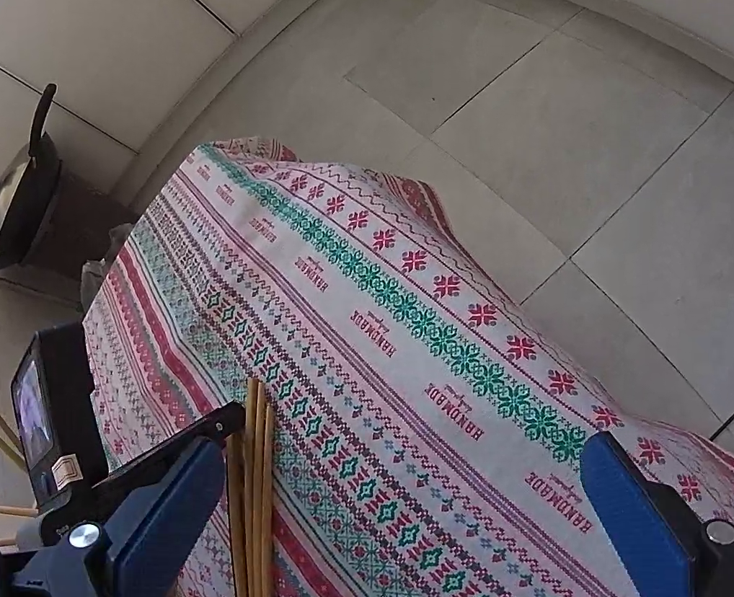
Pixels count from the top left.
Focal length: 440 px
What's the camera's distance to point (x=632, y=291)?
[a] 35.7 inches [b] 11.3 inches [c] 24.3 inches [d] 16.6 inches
d

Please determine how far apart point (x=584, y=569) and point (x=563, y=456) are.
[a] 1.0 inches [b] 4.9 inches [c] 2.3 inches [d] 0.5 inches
c

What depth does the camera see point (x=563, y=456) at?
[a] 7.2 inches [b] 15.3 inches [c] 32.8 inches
a

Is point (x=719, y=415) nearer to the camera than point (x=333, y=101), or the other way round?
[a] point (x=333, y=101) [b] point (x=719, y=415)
b

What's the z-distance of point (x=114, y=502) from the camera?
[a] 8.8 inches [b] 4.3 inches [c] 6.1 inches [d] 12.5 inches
c

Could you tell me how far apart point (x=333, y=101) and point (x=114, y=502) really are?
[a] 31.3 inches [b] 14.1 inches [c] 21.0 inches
a

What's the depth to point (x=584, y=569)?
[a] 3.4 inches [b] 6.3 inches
b

